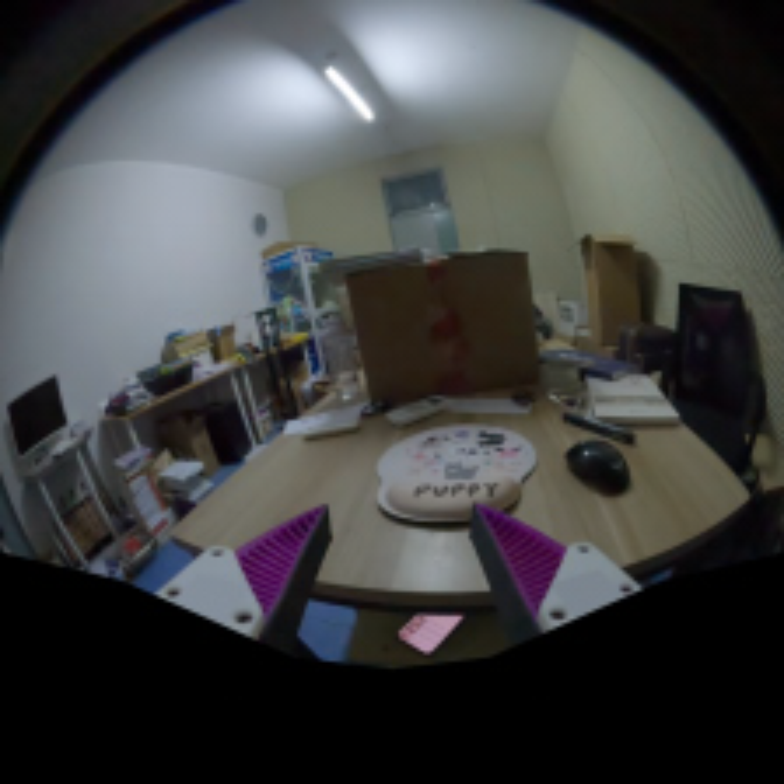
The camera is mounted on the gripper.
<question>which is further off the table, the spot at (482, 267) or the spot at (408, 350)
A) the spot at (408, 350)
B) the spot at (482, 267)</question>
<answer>B</answer>
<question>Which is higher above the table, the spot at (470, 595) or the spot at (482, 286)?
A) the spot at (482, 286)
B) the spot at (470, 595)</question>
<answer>A</answer>
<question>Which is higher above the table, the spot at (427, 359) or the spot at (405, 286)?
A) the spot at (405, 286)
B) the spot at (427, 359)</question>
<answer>A</answer>
